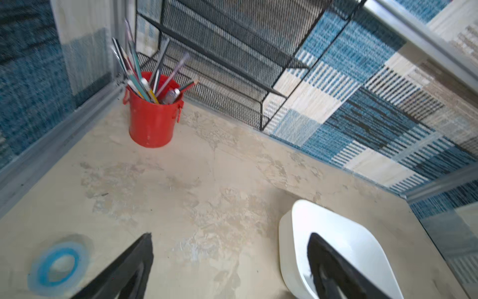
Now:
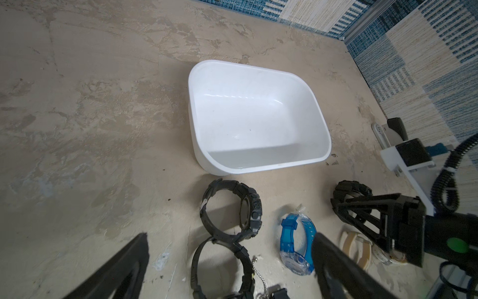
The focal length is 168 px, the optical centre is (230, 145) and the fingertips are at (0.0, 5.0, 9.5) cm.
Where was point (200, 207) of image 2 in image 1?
out of view
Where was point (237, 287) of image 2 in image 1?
out of view
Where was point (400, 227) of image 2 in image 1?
out of view
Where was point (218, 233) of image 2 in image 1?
out of view
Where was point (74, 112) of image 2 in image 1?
[216, 205]
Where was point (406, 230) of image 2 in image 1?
out of view
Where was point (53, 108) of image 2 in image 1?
[207, 199]
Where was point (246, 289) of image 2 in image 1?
out of view
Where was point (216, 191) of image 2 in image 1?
out of view
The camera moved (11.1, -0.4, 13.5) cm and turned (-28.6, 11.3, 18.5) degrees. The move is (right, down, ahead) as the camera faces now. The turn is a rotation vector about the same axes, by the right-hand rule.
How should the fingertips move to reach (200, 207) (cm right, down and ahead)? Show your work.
In image 1: out of view, so can't triangulate
Depth ≈ 23.0 cm
Right of the camera ≈ -4.2 cm
Down from the camera ≈ 8.0 cm
Offset = (right, down, depth) - fingertips = (-4.2, 8.0, 23.0) - (0.0, 5.0, 9.5) = (-4.2, 3.0, 13.5) cm
Would closing now pinch that exact spot? no
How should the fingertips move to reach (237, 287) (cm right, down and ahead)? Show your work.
In image 1: out of view, so can't triangulate
Depth ≈ 21.6 cm
Right of the camera ≈ 0.9 cm
Down from the camera ≈ 17.3 cm
Offset = (right, down, depth) - fingertips = (0.9, 17.3, 21.6) - (0.0, 5.0, 9.5) = (0.9, 12.3, 12.1) cm
Would closing now pinch that exact spot? no
